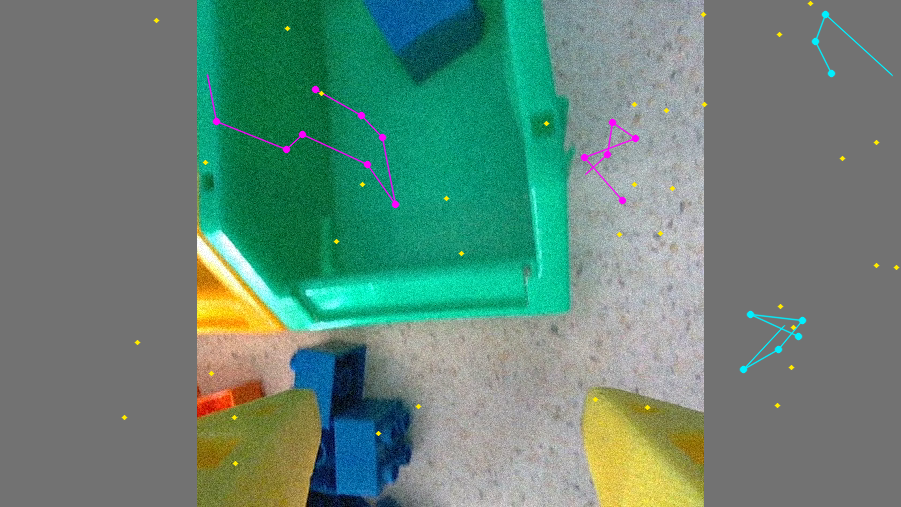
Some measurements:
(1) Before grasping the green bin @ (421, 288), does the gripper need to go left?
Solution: Yes.
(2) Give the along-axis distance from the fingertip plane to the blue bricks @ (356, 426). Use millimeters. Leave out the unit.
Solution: 58
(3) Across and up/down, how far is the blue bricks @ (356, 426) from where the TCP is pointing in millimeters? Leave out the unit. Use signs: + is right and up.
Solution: (-38, -72)
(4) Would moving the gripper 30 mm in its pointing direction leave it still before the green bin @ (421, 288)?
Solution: Yes.
